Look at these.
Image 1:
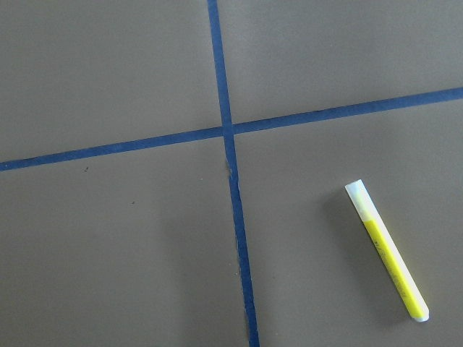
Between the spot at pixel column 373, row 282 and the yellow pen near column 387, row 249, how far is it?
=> 0.04m.
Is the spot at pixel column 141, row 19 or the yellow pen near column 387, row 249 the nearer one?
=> The yellow pen near column 387, row 249.
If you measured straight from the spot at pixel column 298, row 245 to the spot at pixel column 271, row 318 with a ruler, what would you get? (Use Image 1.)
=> 0.08m.
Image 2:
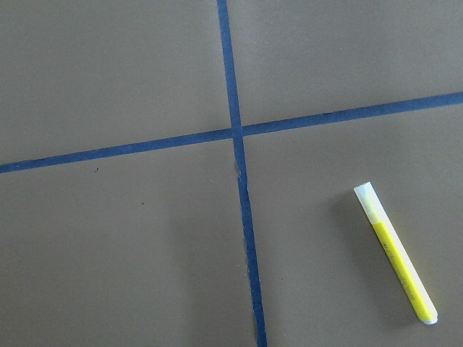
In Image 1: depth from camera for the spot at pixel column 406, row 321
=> 0.30m.
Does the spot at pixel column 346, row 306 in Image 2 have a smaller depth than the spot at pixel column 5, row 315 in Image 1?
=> Yes.
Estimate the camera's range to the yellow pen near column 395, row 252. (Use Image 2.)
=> 0.29m.
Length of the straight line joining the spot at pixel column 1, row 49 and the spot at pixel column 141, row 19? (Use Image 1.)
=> 0.18m.
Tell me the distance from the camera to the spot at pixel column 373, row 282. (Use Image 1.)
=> 0.31m.
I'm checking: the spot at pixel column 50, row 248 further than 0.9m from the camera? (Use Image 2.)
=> No.
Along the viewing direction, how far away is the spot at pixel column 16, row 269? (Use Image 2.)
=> 0.38m.
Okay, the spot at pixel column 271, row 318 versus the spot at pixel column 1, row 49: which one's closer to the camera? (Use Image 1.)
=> The spot at pixel column 271, row 318.
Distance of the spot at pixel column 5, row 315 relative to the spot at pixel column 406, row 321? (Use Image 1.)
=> 0.42m.
